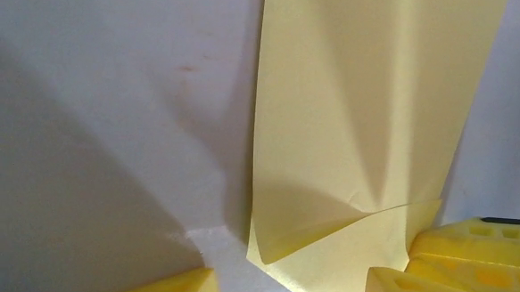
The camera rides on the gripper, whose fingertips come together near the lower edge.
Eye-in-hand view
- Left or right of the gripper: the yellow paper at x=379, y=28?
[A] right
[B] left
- A
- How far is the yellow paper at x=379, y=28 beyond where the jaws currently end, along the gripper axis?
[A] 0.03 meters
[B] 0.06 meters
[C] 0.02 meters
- A
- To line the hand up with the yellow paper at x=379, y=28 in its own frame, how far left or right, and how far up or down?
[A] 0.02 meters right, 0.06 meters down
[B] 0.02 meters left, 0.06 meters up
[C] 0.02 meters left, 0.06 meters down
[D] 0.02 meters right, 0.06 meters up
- D
